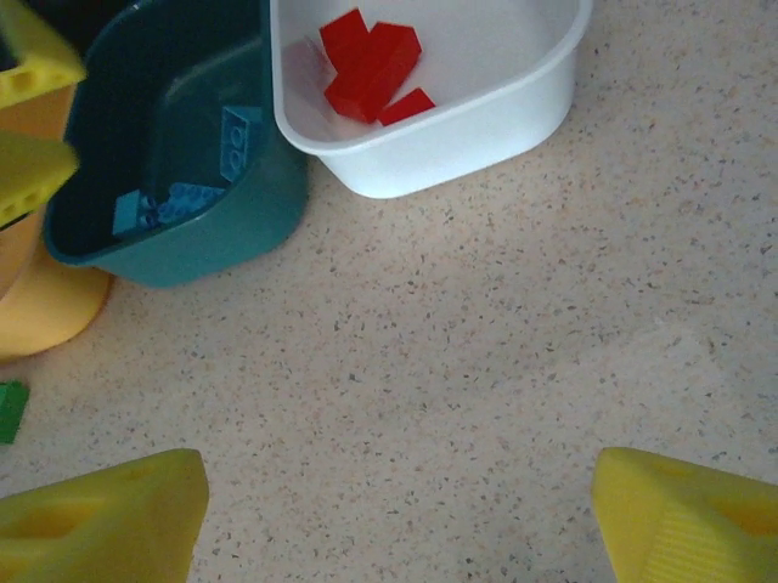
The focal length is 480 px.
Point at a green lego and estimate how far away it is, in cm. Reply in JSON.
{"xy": [12, 407], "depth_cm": 32.4}
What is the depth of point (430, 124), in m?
0.214
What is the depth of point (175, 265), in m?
0.281
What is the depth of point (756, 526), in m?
0.070
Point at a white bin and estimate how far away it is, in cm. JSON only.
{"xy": [427, 134], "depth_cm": 22.3}
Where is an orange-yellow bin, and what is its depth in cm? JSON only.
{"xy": [49, 310], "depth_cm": 30.5}
